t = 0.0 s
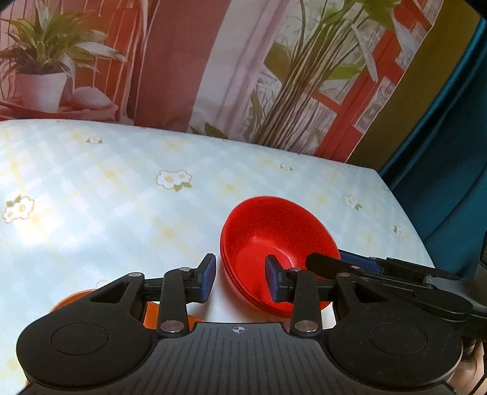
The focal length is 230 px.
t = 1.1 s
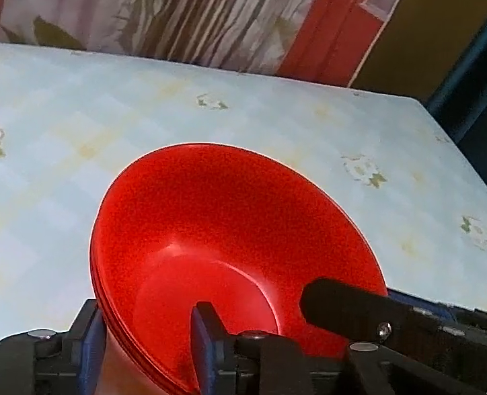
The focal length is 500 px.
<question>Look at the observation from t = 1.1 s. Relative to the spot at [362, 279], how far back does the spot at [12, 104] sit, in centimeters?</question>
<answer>9.3</answer>
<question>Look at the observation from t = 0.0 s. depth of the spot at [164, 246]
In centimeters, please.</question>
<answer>21.5</answer>
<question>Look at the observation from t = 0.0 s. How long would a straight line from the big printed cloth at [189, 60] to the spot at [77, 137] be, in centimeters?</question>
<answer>22.1</answer>
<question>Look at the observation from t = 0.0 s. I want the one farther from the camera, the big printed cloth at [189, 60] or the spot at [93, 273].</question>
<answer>big printed cloth at [189, 60]</answer>
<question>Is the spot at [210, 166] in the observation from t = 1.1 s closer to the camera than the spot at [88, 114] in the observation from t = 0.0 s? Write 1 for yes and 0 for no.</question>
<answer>1</answer>
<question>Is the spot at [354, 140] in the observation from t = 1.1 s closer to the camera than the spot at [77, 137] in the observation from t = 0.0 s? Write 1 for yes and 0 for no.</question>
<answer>0</answer>
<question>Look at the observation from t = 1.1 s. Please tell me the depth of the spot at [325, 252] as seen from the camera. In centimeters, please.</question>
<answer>21.7</answer>
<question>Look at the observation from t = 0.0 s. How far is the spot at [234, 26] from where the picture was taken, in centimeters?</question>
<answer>28.5</answer>
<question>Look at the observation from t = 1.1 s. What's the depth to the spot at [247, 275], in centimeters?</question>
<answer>22.6</answer>
